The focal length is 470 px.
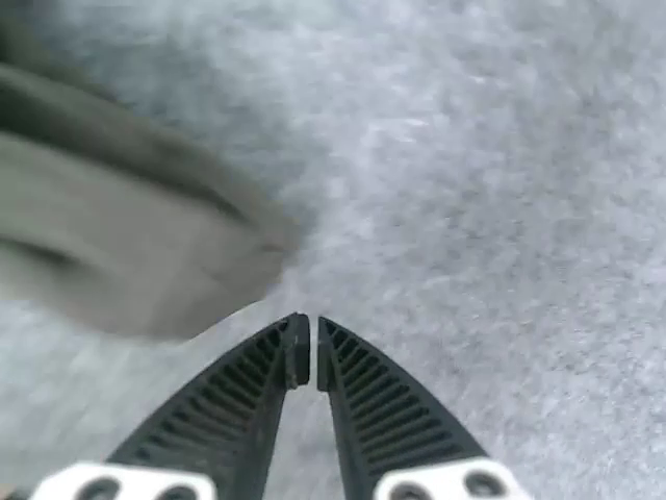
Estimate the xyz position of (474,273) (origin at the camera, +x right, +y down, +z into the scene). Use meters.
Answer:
(0.069, 0.013, 0.223)

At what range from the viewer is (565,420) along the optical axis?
0.793 feet

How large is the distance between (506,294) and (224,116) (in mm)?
152

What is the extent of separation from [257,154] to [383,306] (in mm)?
89

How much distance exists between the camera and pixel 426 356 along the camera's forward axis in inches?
8.99

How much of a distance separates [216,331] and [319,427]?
0.065 m

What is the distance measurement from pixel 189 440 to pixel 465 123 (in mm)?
172

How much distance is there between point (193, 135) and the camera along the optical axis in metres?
0.184

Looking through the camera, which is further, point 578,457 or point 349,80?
point 578,457

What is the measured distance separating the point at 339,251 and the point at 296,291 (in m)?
0.026

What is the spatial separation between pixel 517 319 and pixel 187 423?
0.607ft

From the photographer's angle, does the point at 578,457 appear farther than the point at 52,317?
Yes

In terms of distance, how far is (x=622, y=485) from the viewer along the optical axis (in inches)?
10.18

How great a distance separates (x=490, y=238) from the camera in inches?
8.67

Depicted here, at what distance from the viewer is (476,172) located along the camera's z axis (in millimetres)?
212

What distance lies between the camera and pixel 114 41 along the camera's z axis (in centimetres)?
17.3

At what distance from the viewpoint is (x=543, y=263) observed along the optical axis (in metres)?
0.225

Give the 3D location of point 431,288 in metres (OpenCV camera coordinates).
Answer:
(0.048, 0.020, 0.221)

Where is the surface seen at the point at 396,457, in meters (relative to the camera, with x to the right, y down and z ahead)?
(0.012, 0.037, 0.082)

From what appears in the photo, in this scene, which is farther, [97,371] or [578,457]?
[578,457]

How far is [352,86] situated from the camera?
19.6 cm
